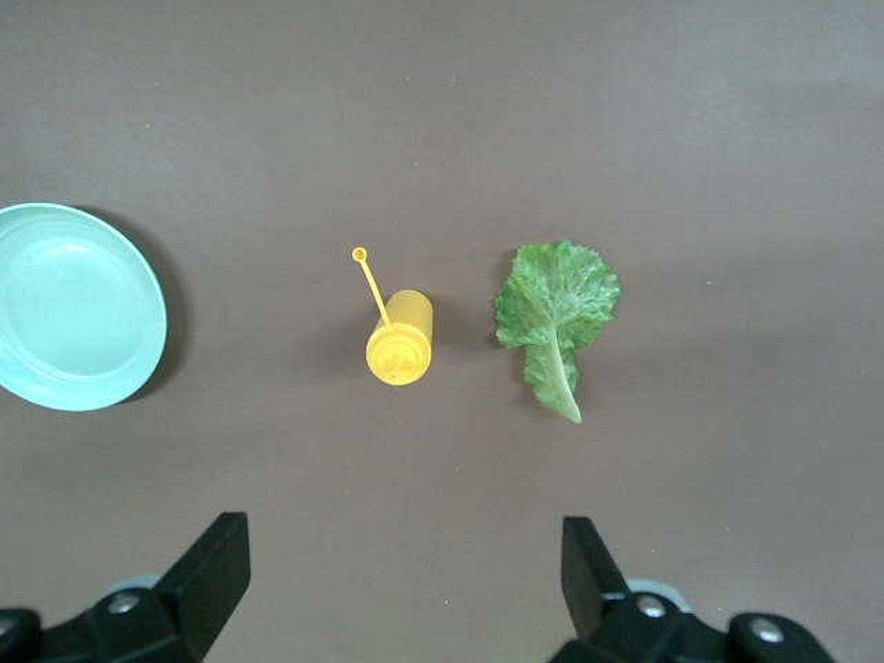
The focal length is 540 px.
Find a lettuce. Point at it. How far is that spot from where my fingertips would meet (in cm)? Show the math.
Where the fingertips would meet: pixel (410, 528), depth: about 16.4 cm
Lettuce: pixel (557, 316), depth: about 50.4 cm
Forward = object depth - fingertip depth = 50.4 - 16.4 = 34.0 cm
Right of the fingertips: about 11.6 cm
Down from the fingertips: about -7.5 cm
Total distance = sqrt(forward^2 + right^2 + down^2) = sqrt(34.0^2 + 11.6^2 + (-7.5)^2) = 36.7 cm
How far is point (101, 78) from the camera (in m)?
0.469
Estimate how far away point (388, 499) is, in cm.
57.7
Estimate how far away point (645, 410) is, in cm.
55.4
